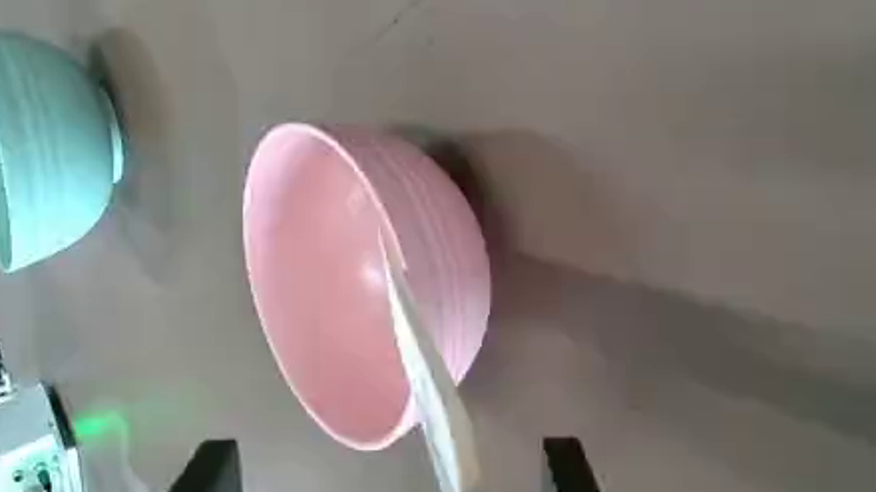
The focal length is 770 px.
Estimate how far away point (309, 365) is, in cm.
31.5
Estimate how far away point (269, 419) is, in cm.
49.5
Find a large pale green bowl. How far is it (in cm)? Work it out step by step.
Position in the image: (38, 128)
Edges: (1, 30), (72, 242)
Size in the image = √((72 − 1)² + (242 − 30)²) = 224 px
True size ≈ 16.7 cm
Depth = focal length × true size ÷ size in the image = 770 × 16.7 ÷ 224 = 57.4 cm
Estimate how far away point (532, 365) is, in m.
0.281
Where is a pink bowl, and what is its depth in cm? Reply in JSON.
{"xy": [325, 188], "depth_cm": 31.8}
